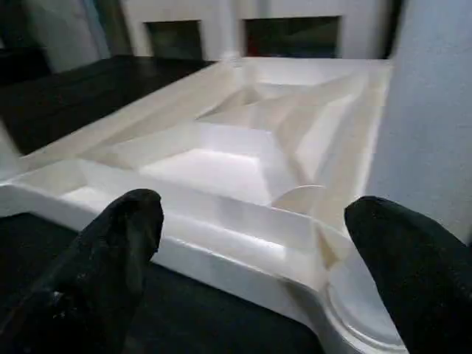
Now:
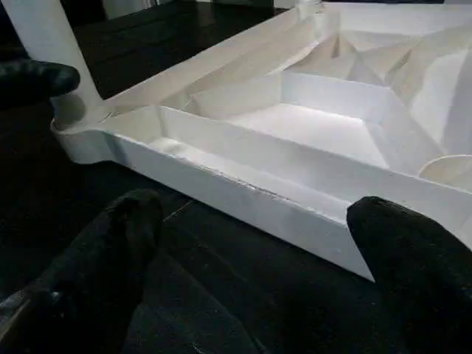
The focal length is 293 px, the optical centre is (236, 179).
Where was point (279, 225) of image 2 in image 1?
[177, 250]
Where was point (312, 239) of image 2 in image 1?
[202, 258]
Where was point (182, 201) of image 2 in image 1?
hidden
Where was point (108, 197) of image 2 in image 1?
[33, 245]
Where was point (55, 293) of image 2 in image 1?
on the gripper
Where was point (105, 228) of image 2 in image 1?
on the gripper
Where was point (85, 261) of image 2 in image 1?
on the gripper
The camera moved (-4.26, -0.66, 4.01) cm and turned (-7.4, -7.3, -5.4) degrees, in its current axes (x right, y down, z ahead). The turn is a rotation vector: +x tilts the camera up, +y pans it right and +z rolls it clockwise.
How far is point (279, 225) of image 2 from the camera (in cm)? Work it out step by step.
Match in image 1: (177, 250)
Lens distortion: small
Corrected for the turn = (177, 250) rotated by (7.4, 7.3, 5.4) degrees = (212, 206)
Parallax in x = 212 - 279 = -67 px
Pixels from centre = 212 - 236 = -24 px
Depth = (focal length * move right - pixels from centre * move ahead) / parallax = (293 * (-4.26) - (-24) * 4.01) / (-67) = (-1248.18 - (-96.24)) / (-67) = -1151.94 / (-67) = 17.2 cm
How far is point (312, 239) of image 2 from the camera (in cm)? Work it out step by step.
Match in image 1: (202, 258)
Lens distortion: small
Corrected for the turn = (202, 258) rotated by (7.4, 7.3, 5.4) degrees = (235, 216)
Parallax in x = 235 - 312 = -77 px
Pixels from centre = 235 - 236 = -1 px
Depth = (focal length * move right - pixels from centre * move ahead) / parallax = (293 * (-4.26) - (-1) * 4.01) / (-77) = (-1248.18 - (-4.01)) / (-77) = -1244.17 / (-77) = 16.2 cm
